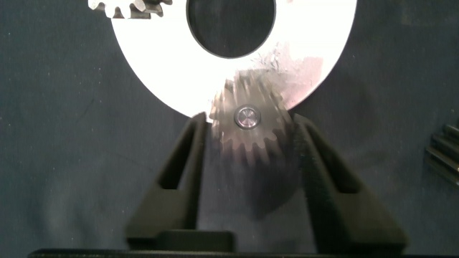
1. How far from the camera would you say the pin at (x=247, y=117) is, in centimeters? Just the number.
11.2
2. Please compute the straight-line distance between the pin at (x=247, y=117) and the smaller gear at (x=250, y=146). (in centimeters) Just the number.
1.5
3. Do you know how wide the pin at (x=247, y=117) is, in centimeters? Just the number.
1.2
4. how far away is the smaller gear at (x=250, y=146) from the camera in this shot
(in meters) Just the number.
0.115
